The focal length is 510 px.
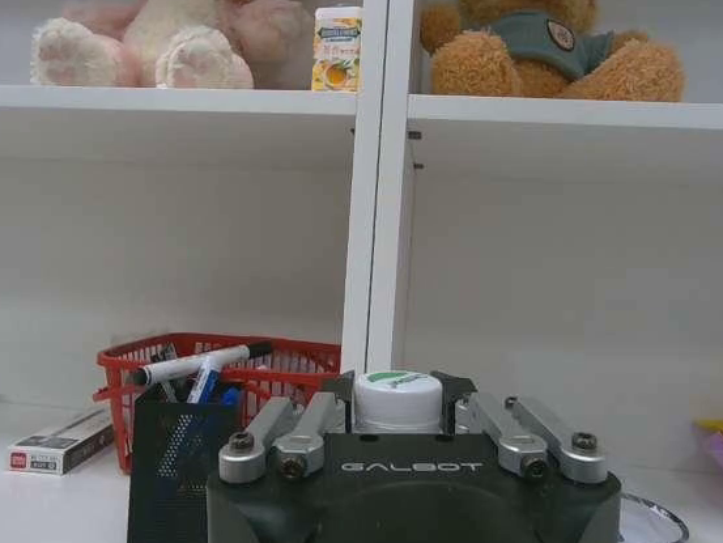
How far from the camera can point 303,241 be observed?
629 mm

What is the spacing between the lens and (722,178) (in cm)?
50.9

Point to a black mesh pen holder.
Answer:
(183, 484)

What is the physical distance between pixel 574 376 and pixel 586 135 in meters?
0.32

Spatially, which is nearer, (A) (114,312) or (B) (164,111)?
(B) (164,111)

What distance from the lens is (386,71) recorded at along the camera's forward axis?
37.8 cm

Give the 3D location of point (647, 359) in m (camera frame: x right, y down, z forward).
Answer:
(0.329, 0.101, 0.582)

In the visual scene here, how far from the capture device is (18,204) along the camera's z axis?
67.6cm

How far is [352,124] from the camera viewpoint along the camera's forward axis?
1.335ft

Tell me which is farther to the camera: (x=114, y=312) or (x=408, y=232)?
(x=114, y=312)

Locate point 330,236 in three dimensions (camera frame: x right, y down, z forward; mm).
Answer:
(-38, -43, 624)

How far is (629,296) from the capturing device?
22.88 inches

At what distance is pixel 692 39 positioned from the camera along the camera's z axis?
0.57 m

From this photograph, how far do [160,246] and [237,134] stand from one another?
10.16 inches

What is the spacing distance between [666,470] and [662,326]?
0.17 metres

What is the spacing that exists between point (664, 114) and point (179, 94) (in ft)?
1.17

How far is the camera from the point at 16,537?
37.6 cm

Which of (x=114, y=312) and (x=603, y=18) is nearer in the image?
(x=603, y=18)
